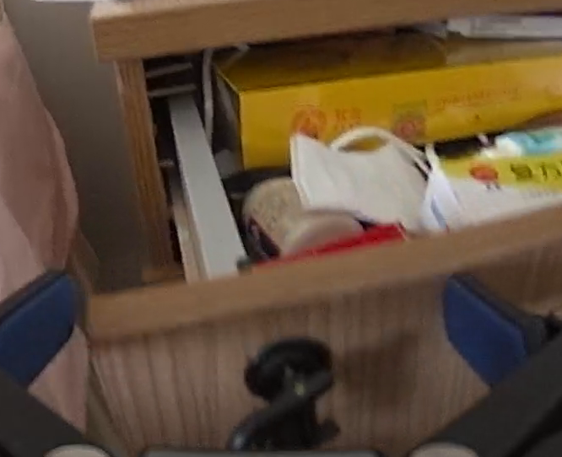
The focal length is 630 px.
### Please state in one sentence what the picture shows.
The picture shows an open wooden drawer holding assorted household items, viewed from a camera with gripper fingers at the lower edges of the frame.

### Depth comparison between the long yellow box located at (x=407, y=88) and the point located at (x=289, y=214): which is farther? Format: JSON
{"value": "long yellow box"}

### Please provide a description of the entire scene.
A wooden drawer with a dark handle stands open, containing a long yellow box, a white item with a looped strap that resembles a face mask, a rounded container, something red and a white and yellow packet. Pink fabric hangs to the left of the furniture. Two gripper fingers with blue pads extend into view from the lower left and lower right.

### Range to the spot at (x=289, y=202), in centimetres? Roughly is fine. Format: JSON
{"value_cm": 33}

